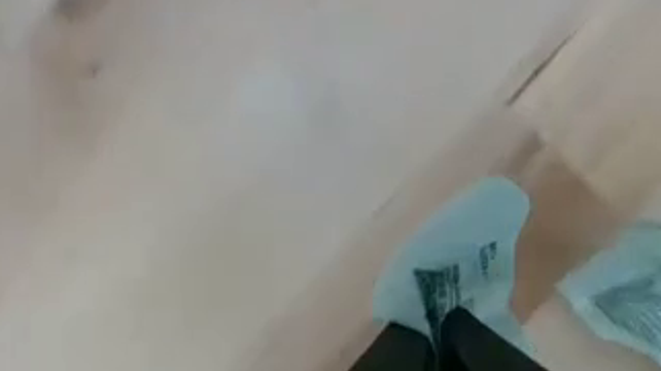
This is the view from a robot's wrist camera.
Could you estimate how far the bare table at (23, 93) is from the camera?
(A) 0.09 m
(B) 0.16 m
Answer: (B)
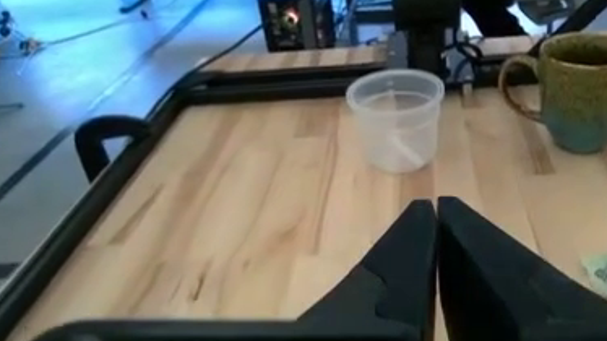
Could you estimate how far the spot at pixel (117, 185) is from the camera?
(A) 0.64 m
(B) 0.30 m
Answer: (A)
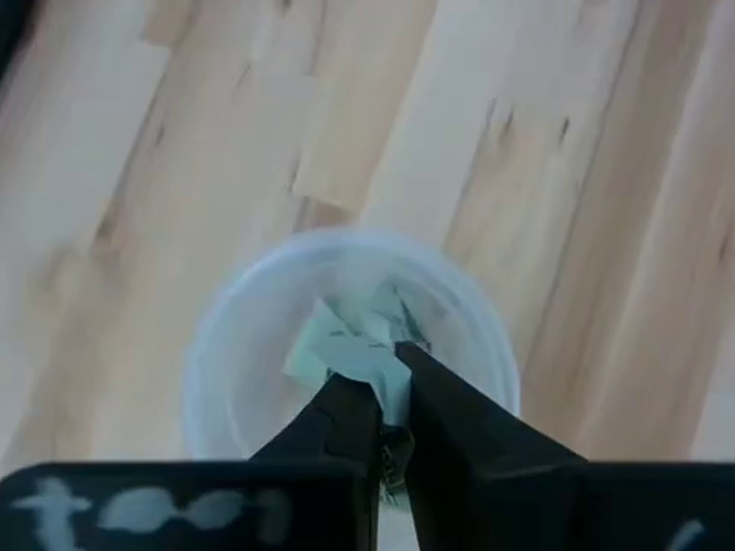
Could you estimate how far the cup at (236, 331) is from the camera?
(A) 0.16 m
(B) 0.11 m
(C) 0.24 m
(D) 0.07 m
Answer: (A)
